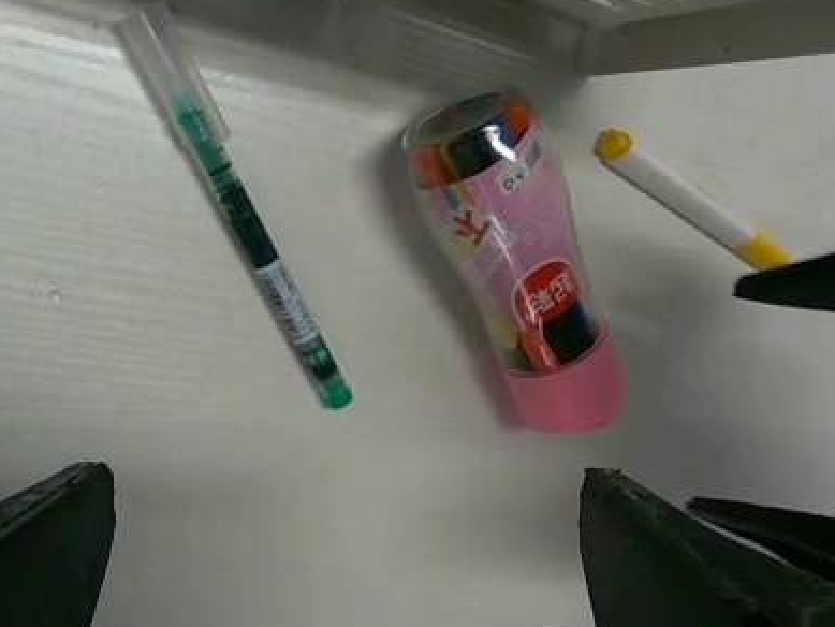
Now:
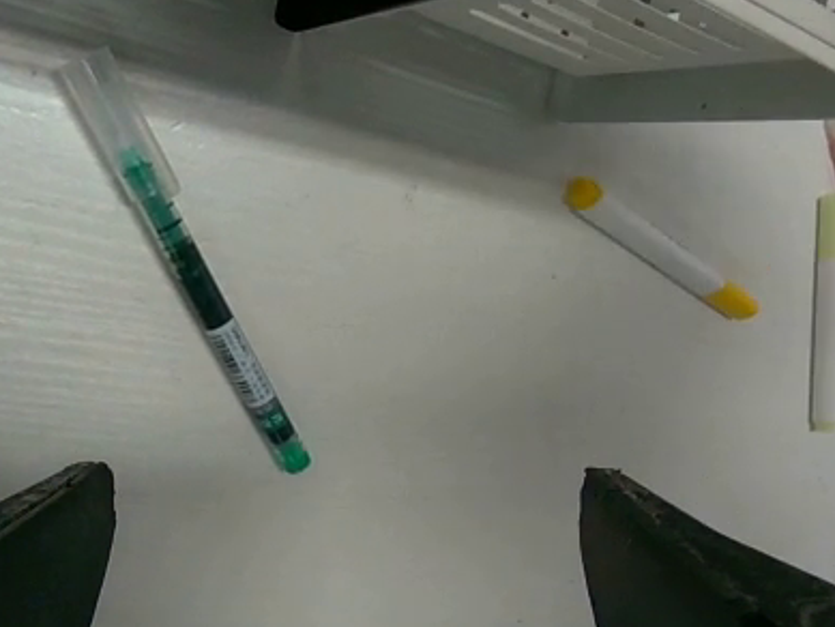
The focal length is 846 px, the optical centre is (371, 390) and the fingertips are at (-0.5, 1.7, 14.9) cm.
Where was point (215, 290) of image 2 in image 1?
[263, 232]
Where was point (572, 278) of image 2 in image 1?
[602, 228]
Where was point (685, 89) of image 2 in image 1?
[709, 31]
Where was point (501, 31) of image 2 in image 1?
out of view
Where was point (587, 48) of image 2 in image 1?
out of view
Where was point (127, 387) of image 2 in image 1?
[181, 323]
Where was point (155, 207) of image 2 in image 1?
[207, 151]
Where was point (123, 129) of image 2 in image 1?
[178, 78]
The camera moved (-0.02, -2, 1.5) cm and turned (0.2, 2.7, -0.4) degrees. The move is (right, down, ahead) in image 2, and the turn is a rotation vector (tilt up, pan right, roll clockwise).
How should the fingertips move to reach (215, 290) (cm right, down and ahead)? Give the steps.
Same point in image 1: (263, 232)
Lens distortion: small
Without the rotation = (263, 232) rotated by (-0.2, -2.7, 0.4) degrees = (223, 233)
Parallax in y = 233 - 290 = -57 px
Pixels from centre = 233 - 390 = -157 px
Depth = (focal length * move down - pixels from centre * move ahead) / parallax = (846 * (-2) - (-157) * 1.5) / (-57) = (-1692 - (-235.5)) / (-57) = -1456.5 / (-57) = 25.6 cm
Right of the camera = (x - centre x) * depth / focal length = (215 - 371) * 25.6 / 846 = -4.7 cm
Down from the camera = (y - centre y) * depth / focal length = (290 - 390) * 25.6 / 846 = -3.0 cm
Offset = (right, down, depth) - fingertips = (-4.7, -3.0, 25.6) - (-0.5, 1.7, 14.9) = (-4.2, -4.7, 10.7) cm
Is that point where the fingertips would close? no
